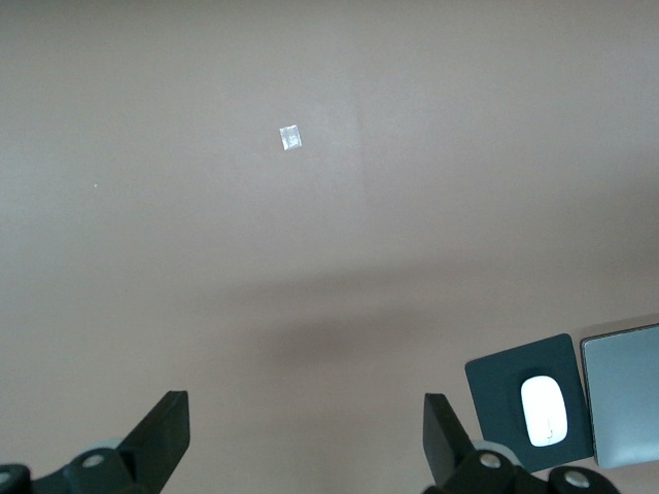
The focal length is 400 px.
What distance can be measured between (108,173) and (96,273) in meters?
0.144

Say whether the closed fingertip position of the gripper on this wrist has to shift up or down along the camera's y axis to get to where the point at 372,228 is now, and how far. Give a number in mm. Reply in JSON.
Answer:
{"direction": "up", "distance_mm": 94}

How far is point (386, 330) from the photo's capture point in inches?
22.90

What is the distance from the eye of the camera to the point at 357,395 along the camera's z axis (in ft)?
1.955

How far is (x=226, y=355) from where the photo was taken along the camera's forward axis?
0.587m

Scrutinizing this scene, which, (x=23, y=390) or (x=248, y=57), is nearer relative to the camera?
(x=248, y=57)

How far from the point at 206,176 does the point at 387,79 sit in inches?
10.95

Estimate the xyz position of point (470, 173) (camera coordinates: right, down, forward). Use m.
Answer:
(0.189, -0.108, 0.549)

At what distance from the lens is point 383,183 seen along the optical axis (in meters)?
0.551

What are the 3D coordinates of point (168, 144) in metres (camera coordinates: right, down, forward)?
(-0.225, -0.146, 0.543)

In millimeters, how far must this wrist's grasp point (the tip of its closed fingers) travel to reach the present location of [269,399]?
469

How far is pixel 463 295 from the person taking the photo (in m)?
0.574

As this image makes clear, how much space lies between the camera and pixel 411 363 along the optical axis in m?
0.589

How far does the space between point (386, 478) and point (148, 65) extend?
0.690 m

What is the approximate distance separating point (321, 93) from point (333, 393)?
0.429 metres

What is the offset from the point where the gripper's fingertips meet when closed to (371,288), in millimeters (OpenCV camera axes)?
(65, -9, 408)

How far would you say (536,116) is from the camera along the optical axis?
0.538 m

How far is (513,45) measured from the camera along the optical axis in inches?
20.62

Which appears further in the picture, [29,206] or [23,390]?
[23,390]

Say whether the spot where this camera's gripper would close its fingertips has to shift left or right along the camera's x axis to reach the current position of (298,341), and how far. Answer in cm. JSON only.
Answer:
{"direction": "left", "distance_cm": 4.0}

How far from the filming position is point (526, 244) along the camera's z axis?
0.563 metres

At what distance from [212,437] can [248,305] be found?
0.219m

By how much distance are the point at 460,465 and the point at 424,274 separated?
1.556 feet

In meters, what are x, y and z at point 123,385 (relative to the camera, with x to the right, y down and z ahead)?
(-0.314, 0.200, 0.593)
